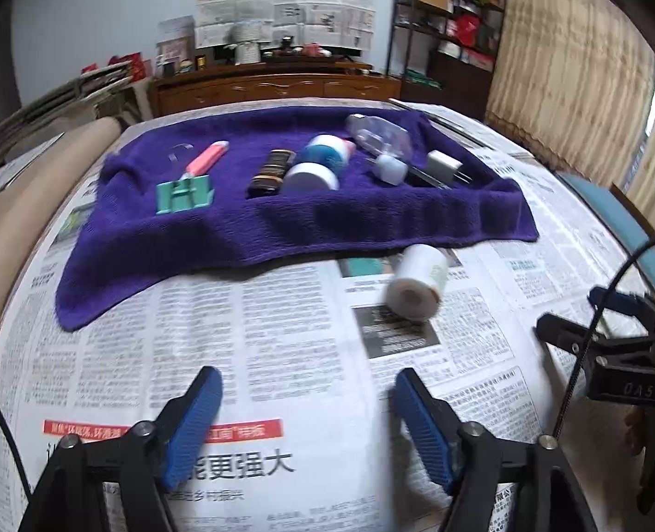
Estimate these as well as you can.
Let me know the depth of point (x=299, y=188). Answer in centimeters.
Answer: 17.9cm
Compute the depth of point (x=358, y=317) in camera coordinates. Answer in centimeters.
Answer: 14.6cm
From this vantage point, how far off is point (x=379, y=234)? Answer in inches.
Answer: 6.8in
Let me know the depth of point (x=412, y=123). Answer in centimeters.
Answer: 31.8cm
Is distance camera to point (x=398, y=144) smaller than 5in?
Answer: No
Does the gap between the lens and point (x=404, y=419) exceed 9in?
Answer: No
